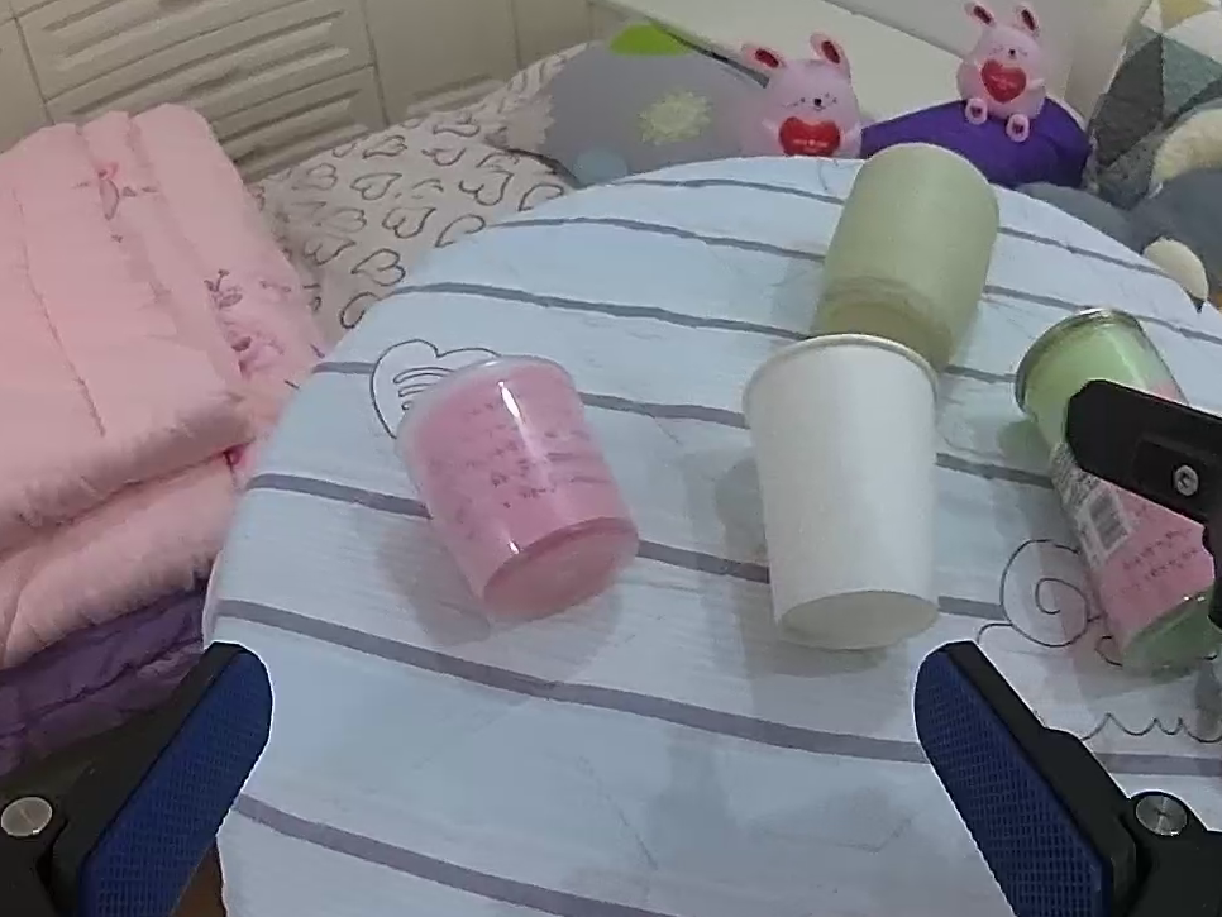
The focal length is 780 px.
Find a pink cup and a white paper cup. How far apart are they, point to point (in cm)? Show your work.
Pink cup: pixel (518, 480), depth ≈ 23.4 cm
White paper cup: pixel (845, 491), depth ≈ 22.3 cm
Gap in the image plane ≈ 9.8 cm
Depth gap = 23.4 - 22.3 = 1.1 cm
Distance = √(gap in the image plane² + depth gap²) = √(9.8² + 1.1²) = 9.9 cm
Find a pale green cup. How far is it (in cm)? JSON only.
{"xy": [916, 251], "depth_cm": 29.5}
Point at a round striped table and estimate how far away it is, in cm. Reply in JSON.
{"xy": [606, 808], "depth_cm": 21.1}
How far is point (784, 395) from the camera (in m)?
0.247
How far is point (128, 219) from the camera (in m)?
0.848
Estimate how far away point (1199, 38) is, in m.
0.678
